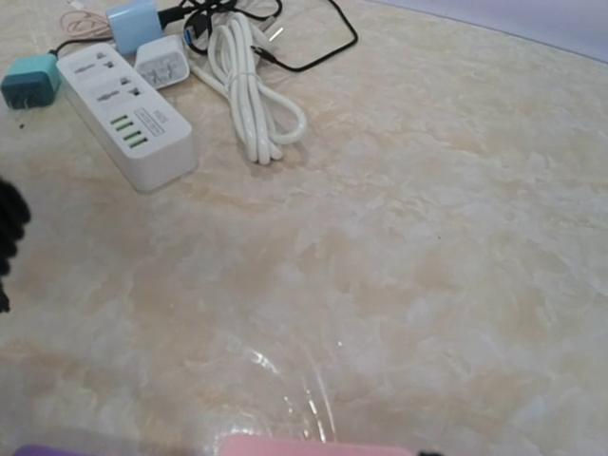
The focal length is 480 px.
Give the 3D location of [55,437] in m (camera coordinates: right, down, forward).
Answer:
(-0.121, 0.104, 0.215)

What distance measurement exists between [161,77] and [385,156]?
0.187 m

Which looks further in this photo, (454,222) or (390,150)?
(390,150)

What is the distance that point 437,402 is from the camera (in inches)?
9.25

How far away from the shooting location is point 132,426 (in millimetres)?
222

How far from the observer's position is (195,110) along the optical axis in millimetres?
373

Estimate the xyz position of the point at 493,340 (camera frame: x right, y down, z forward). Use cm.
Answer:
(10.9, 6.3, 25.7)

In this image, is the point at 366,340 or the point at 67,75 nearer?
the point at 366,340

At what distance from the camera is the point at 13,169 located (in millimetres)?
329

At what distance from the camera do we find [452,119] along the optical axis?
37.8 cm

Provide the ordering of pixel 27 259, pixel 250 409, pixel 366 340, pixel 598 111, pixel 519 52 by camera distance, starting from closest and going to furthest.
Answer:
pixel 250 409
pixel 366 340
pixel 27 259
pixel 598 111
pixel 519 52

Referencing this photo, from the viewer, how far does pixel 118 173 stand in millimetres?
328

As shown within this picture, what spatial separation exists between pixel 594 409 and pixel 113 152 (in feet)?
1.113

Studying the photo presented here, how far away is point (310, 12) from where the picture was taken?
0.482 metres

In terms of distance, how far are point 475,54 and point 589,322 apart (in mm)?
291

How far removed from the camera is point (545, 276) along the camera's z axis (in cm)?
28.5

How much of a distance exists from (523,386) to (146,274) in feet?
0.728

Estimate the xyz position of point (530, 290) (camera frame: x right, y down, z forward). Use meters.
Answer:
(0.141, 0.038, 0.278)

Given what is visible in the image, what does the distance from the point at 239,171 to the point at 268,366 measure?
0.468ft

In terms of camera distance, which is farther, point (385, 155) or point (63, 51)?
point (63, 51)

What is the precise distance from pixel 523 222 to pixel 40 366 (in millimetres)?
312

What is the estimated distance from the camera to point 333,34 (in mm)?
454

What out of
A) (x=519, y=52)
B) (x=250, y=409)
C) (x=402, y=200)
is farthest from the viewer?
(x=519, y=52)
